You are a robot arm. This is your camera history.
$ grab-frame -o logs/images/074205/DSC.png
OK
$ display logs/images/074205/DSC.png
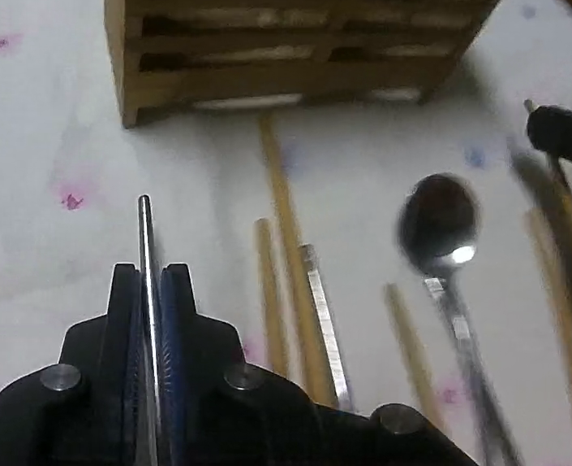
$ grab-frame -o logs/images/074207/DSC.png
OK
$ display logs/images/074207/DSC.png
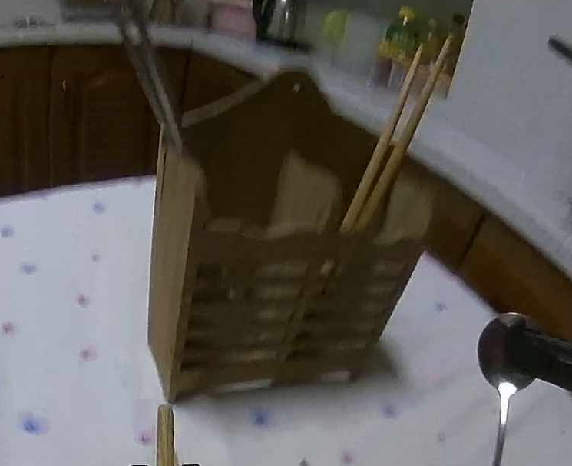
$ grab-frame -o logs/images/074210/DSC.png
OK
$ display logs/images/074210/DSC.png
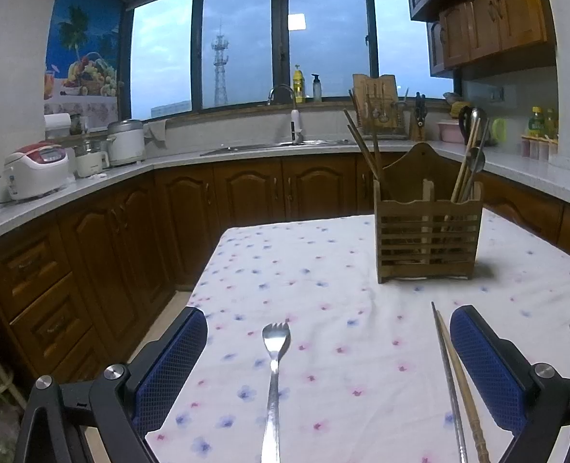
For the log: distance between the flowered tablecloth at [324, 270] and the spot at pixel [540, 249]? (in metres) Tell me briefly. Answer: Close to 0.355 m.
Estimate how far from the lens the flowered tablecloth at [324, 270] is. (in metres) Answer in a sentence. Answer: The depth is 0.412 m.
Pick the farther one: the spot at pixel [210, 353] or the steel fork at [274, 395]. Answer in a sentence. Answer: I'd go with the spot at pixel [210, 353].
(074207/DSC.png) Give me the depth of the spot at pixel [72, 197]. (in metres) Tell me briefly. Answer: About 0.486 m.
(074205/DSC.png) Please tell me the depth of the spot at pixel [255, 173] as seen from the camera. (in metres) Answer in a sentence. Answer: It's roughly 0.196 m from the lens.
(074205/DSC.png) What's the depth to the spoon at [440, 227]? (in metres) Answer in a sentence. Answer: It's roughly 0.201 m from the lens.
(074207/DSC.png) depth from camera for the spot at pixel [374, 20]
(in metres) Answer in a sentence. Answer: The depth is 1.594 m.
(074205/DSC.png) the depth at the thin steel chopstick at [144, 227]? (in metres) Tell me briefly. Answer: Roughly 0.167 m from the viewpoint.
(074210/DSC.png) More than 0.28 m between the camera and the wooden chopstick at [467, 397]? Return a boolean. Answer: False
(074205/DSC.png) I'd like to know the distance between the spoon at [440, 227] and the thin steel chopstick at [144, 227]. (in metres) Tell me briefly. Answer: Just about 0.114 m.
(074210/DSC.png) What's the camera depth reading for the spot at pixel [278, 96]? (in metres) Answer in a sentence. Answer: It's roughly 1.787 m from the lens.
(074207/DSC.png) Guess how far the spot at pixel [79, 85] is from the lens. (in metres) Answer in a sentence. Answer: The depth is 1.112 m.
